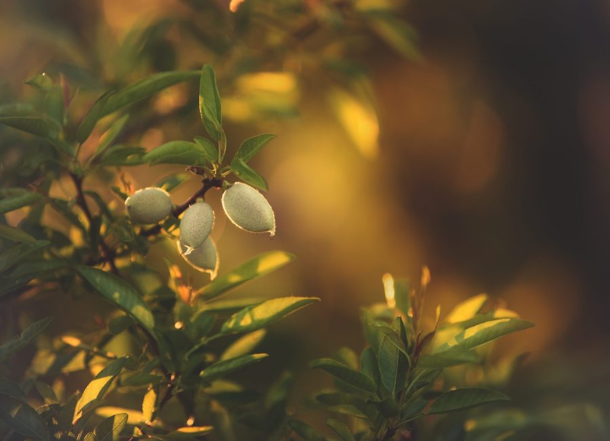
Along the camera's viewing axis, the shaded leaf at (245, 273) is 49.0 centimetres out.
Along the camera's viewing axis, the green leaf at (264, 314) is 45.4 centimetres out.
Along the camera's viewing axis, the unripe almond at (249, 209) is 44.0 centimetres out.
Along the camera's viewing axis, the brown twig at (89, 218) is 47.8 centimetres out.
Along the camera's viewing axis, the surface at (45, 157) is 49.3 centimetres out.
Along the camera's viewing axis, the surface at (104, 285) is 44.9 centimetres out.
